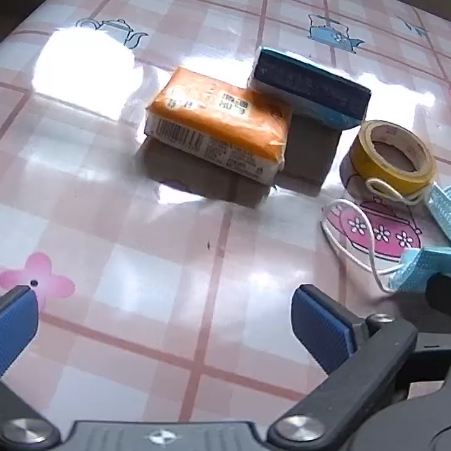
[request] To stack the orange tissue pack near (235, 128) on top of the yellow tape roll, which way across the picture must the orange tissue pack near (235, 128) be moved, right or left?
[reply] Right
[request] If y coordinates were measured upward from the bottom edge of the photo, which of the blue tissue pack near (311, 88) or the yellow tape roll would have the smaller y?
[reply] The yellow tape roll
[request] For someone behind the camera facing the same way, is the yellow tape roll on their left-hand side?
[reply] No
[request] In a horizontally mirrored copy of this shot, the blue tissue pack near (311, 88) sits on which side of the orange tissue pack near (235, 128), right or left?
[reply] Left
